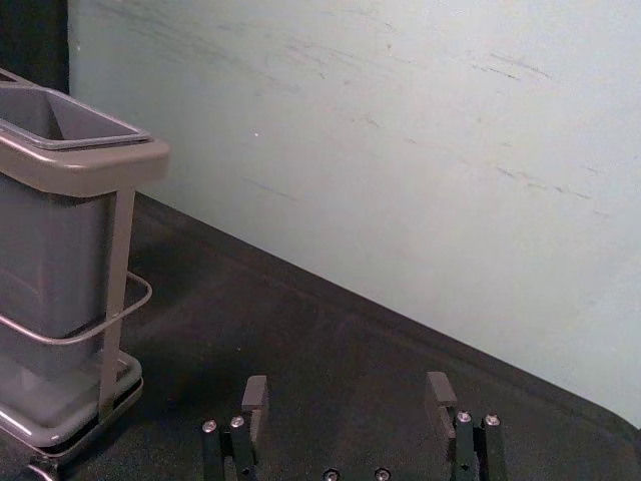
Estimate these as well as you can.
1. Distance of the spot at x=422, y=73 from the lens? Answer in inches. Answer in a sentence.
The estimated depth of the spot at x=422, y=73 from the camera is 24 inches.
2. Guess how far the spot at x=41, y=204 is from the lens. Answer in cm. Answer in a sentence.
The z-distance from the camera to the spot at x=41, y=204 is 14 centimeters.
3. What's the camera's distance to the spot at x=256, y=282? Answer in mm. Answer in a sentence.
The spot at x=256, y=282 lies at roughly 389 millimeters from the camera.
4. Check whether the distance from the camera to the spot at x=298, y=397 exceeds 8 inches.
Yes
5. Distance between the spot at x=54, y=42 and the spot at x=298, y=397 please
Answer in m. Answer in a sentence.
The real-world distance between the spot at x=54, y=42 and the spot at x=298, y=397 is approximately 0.81 meters.
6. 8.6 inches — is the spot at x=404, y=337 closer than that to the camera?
No
